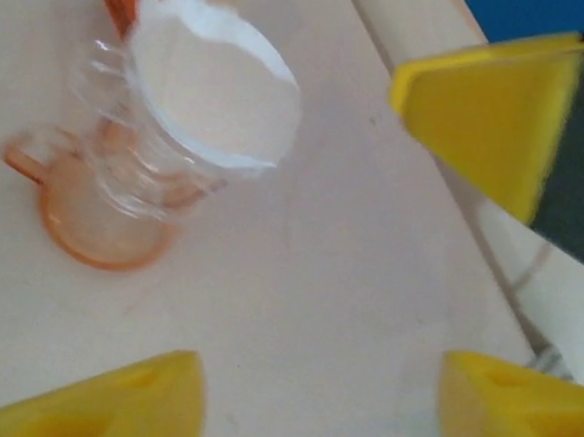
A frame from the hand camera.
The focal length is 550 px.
Distance, please: fingertips to the orange dripper at (97, 225).
A) 0.131 metres
B) 0.086 metres
C) 0.309 metres
D) 0.201 metres

C

